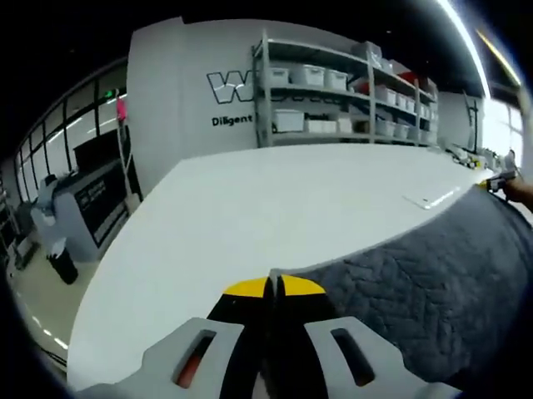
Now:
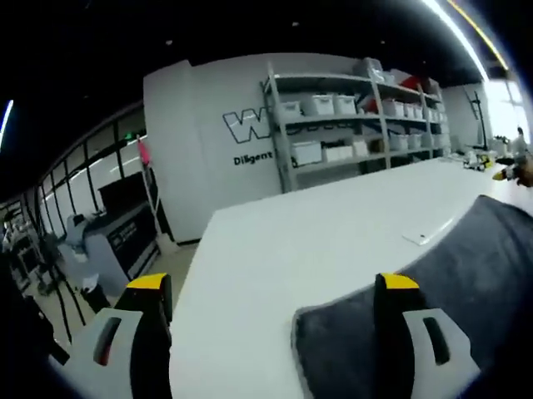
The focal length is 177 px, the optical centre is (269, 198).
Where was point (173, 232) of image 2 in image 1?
[143, 192]
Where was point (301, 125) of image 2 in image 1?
[287, 92]
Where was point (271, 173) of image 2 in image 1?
[249, 136]
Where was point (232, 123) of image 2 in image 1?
[216, 83]
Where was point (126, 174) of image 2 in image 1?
[101, 133]
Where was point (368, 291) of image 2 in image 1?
[367, 253]
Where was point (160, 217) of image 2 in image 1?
[131, 176]
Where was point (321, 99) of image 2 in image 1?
[313, 69]
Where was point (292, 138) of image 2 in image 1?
[276, 104]
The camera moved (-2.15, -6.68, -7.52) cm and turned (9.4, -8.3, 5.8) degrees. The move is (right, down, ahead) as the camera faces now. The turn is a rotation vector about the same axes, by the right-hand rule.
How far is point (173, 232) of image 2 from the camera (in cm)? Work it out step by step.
In image 1: (143, 192)
Lens distortion: too large to triangulate
Depth: about 218.8 cm
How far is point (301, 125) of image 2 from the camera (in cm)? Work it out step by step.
In image 1: (287, 92)
Lens distortion: too large to triangulate
Depth: about 236.2 cm
